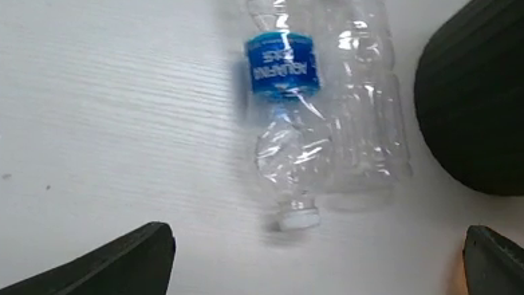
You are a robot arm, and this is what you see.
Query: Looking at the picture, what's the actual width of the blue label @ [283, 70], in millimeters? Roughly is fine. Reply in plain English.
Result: The real-world width of the blue label @ [283, 70] is close to 49 mm.
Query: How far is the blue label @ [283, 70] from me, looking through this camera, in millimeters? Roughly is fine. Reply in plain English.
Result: The estimated depth of the blue label @ [283, 70] from the camera is 383 mm.
